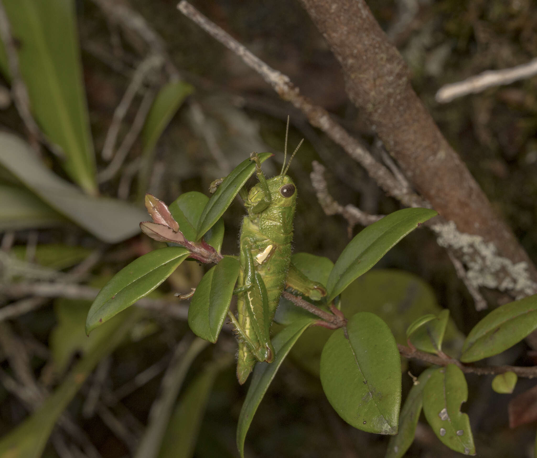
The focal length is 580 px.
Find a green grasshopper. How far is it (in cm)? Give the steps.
Location: (252, 259)
Edges: (252, 154), (262, 360)
Apparent size = √((262 - 252)² + (360 - 154)²) = 206 px
True size ≈ 3.5 cm
Distance from the camera = focal length × true size / apparent size = 580 × 3.5 / 206 = 9.9 cm
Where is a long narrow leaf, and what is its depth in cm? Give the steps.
Location: (372, 246)
Edges: (326, 286), (428, 209)
Apparent size = √((428 - 326)² + (286 - 209)²) = 128 px
True size ≈ 2.1 cm
Distance from the camera = focal length × true size / apparent size = 580 × 2.1 / 128 = 9.5 cm
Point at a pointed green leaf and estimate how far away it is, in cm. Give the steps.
Location: (363, 374)
Edges: (354, 315), (373, 432)
Apparent size = √((373 - 354)² + (432 - 315)²) = 119 px
True size ≈ 1.7 cm
Distance from the camera = focal length × true size / apparent size = 580 × 1.7 / 119 = 8.3 cm
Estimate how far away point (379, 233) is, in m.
0.094
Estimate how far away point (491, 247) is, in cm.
11.3
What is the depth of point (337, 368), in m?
0.089
